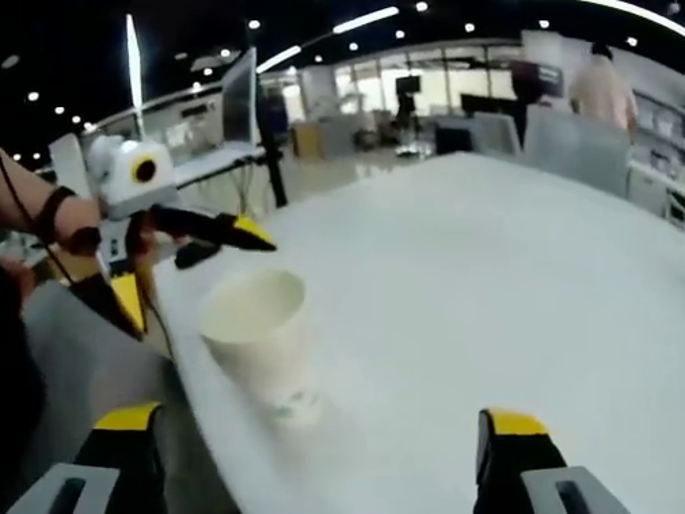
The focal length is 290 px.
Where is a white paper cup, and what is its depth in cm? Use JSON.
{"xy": [254, 327], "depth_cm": 19.2}
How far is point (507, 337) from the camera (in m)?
0.25
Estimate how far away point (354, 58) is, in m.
4.47
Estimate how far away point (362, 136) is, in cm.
494.4
